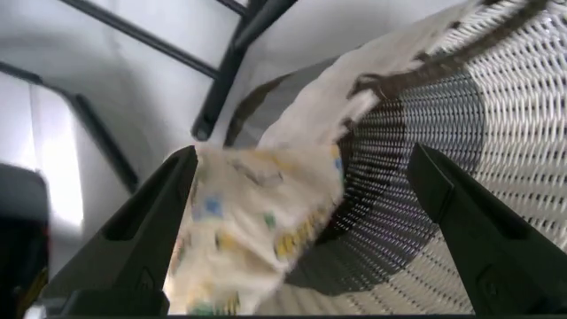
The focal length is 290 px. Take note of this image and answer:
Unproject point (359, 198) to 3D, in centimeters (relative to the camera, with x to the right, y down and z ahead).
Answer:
(17.3, 8.7, 63.0)

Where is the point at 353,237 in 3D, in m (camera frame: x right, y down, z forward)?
(0.141, 0.151, 0.549)

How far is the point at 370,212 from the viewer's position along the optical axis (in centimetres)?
58.2

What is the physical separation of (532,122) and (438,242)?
0.728 ft

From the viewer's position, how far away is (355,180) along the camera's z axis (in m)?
0.663

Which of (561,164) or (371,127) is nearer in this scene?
(561,164)

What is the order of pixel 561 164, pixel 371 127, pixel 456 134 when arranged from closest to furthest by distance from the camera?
1. pixel 561 164
2. pixel 456 134
3. pixel 371 127

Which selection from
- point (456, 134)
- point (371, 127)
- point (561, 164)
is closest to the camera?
point (561, 164)

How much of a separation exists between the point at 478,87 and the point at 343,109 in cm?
36.0

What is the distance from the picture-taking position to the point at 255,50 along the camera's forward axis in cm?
61.0

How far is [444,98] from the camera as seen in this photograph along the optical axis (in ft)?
1.624

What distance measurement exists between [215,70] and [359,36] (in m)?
0.356

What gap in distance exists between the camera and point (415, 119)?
1.859 ft

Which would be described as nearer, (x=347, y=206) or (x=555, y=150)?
(x=555, y=150)

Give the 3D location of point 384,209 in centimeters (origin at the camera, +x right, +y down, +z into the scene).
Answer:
(20.4, 10.1, 56.5)

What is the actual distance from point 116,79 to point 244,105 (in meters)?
0.235

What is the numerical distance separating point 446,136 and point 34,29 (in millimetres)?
735

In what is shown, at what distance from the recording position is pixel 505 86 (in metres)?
0.411

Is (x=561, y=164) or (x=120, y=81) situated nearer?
(x=561, y=164)

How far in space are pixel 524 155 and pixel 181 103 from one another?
0.585 meters

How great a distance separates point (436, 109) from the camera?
0.523m

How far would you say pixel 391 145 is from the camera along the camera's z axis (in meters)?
0.621

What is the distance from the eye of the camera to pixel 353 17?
0.675 m
